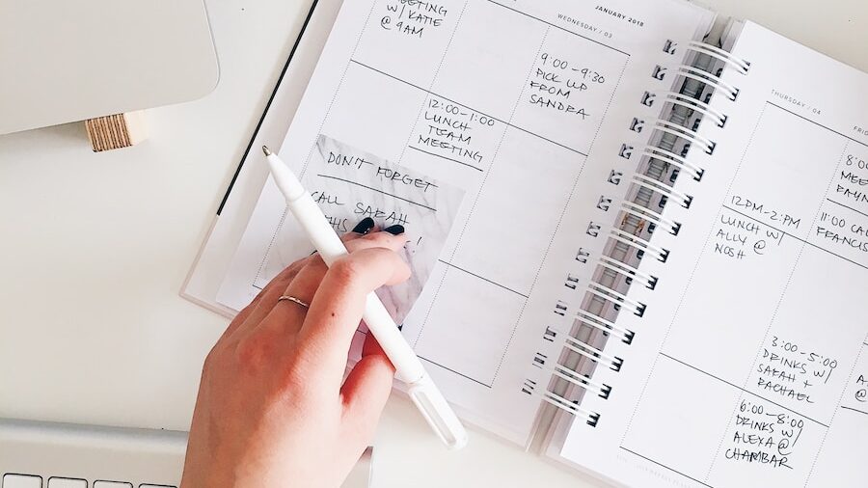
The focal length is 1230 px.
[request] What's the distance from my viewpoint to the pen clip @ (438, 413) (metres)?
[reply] Looks like 0.510 m.
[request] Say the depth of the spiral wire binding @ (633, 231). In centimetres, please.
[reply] About 52.1 cm from the camera.
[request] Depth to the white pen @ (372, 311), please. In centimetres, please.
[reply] The depth is 48.6 cm.
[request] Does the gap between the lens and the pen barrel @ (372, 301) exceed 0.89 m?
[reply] no
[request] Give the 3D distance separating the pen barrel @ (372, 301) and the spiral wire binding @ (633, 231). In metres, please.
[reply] My estimate is 0.117 m.
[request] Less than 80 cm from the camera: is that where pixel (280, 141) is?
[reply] yes
